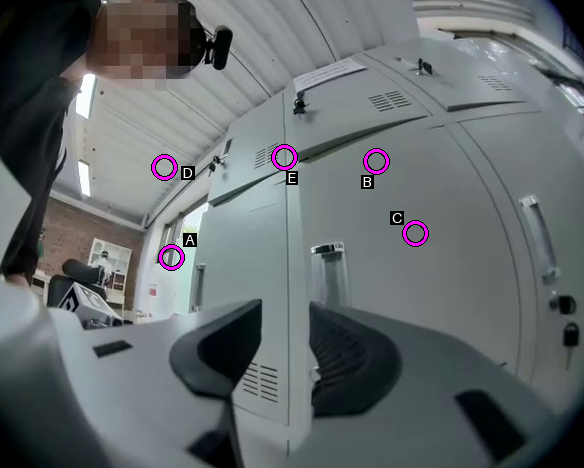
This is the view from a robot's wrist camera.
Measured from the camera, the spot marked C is 148 millimetres away.
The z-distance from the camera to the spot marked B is 197 millimetres.
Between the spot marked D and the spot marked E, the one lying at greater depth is the spot marked D.
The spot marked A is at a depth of 2315 millimetres.
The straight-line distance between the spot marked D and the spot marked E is 2654 millimetres.
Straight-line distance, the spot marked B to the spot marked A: 3163 millimetres.
